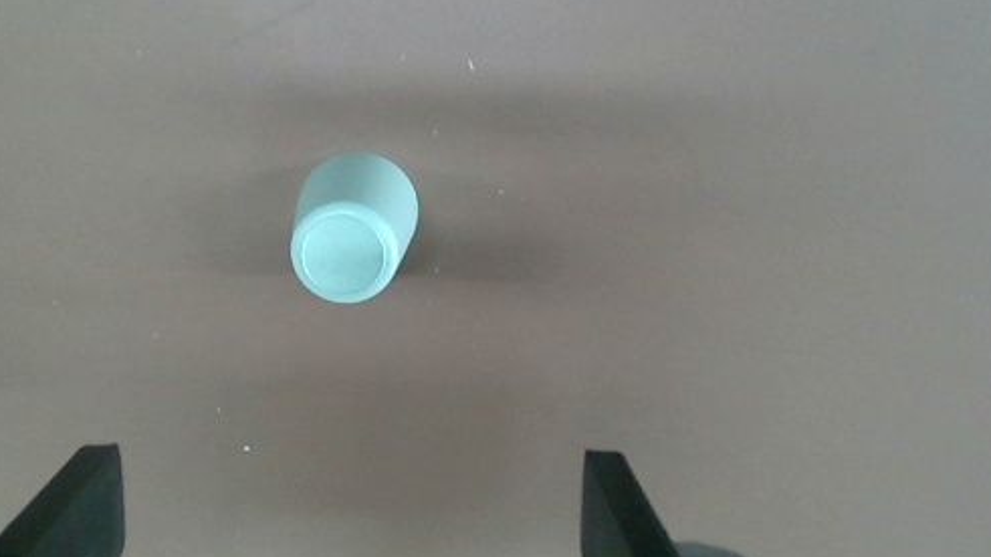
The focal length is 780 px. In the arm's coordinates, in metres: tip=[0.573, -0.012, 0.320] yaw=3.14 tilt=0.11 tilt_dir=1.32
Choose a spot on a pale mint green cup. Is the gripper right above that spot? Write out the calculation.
Pale mint green cup: at (352, 229)
Spot straight below the gripper: (404, 164)
Offset right in the picture ≈ -0.024 m
Offset up in the picture ≈ -0.016 m
Picture right, in the arm's axes = (cos(yaw), sin(yaw)) = (cos(3.14), sin(3.14)) = (-1.000, 0.002)
Picture up, in the arm's axes = (-sin(yaw), cos(yaw)) = (-0.002, -1.000)
Move = offset right × picture right + offset up × picture up = -0.024 × (-1.000, 0.002) + (-0.016) × (-0.002, -1.000) = (0.024, 0.016) m
Target = tip + move = (0.573, -0.012) + (0.024, 0.016) = (0.597, 0.004) m
Length of the move = √(0.024² + 0.016²) = 0.029 m
Lined up (within 0.02 m)? 0.029 ≥ 0.02, so no
